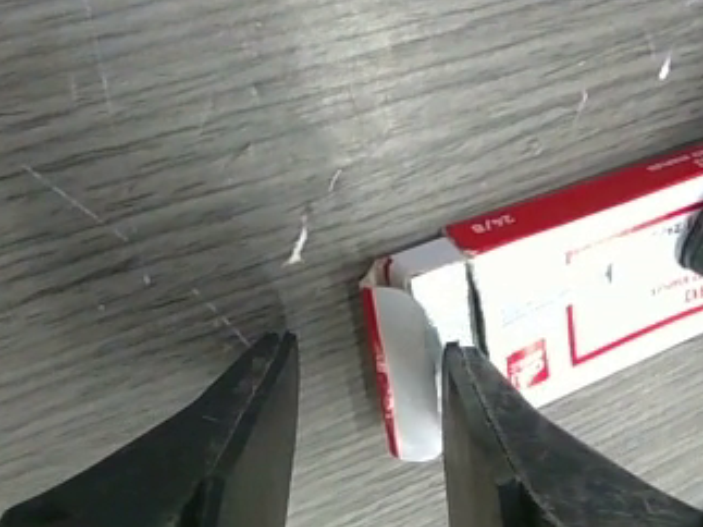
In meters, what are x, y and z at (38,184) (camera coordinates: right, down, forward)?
(-0.045, -0.011, 0.124)

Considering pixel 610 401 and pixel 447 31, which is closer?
pixel 447 31

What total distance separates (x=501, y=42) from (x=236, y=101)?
0.048 m

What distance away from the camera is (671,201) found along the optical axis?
0.161 meters

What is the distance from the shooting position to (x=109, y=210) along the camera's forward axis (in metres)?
0.130

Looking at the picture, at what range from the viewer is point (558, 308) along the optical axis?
0.524 ft

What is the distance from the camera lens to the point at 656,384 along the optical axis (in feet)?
0.648

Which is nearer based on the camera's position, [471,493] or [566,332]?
[471,493]

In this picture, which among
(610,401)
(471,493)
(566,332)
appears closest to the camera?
(471,493)

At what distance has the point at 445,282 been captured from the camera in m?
0.147

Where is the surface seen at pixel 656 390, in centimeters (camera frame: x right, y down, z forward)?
(7.2, 3.0, 19.8)

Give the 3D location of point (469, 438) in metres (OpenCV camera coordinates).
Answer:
(0.014, 0.020, 0.100)

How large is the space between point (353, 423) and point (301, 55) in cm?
7.1

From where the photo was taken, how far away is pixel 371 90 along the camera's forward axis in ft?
0.456

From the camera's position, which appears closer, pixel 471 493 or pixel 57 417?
pixel 471 493

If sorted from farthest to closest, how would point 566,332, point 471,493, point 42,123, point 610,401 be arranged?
1. point 610,401
2. point 566,332
3. point 42,123
4. point 471,493

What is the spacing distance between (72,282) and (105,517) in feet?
0.218

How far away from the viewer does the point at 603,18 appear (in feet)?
0.498

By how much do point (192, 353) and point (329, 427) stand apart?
0.109 ft

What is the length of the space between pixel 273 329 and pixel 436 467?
2.08 inches

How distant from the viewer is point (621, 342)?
0.565ft

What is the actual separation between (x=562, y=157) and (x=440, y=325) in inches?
1.60

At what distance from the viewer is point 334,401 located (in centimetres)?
16.1
